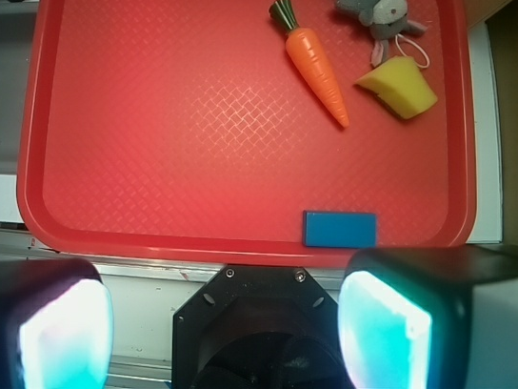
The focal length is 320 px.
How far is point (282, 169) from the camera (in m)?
0.285
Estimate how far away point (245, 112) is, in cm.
29.1
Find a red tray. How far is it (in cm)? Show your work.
Position in the image: (172, 121)
Endpoints: (27, 92), (471, 111)
Size in pixels = sqrt((471 - 27)^2 + (111 - 92)^2) = 444 px
Real size ≈ 41.3 cm
Distance from the camera = focal length * real size / size in pixels = 320 * 41.3 / 444 = 29.8 cm
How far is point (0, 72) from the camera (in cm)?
31.8
